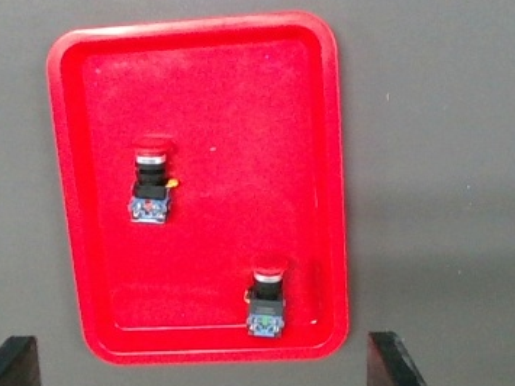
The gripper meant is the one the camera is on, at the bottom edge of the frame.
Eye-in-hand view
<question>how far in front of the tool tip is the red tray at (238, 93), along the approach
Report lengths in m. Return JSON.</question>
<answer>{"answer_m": 0.381}</answer>
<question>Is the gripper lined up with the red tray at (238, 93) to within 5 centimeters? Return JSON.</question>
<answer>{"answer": false}</answer>
